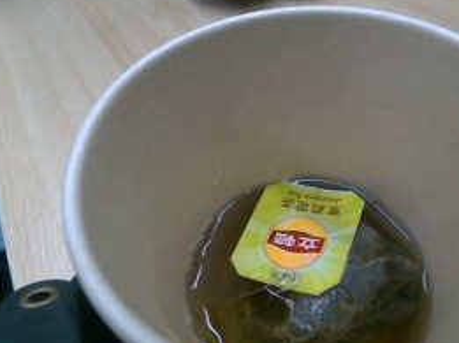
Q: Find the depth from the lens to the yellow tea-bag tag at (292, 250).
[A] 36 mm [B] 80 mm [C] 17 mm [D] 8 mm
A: [B] 80 mm
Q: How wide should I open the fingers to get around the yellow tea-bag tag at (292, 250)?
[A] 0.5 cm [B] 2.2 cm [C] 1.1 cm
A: [B] 2.2 cm
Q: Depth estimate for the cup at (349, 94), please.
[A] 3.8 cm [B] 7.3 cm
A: [B] 7.3 cm
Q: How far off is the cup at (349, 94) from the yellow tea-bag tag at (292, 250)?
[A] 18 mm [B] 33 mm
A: [B] 33 mm
